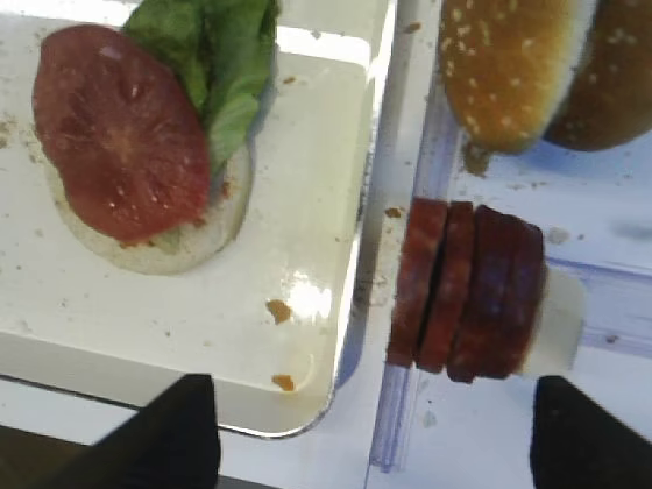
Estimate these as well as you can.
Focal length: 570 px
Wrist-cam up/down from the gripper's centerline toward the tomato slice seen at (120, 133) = up
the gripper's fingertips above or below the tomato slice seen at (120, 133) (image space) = below
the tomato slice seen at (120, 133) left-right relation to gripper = left
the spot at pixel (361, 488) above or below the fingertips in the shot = below
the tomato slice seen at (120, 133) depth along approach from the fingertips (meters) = 0.120
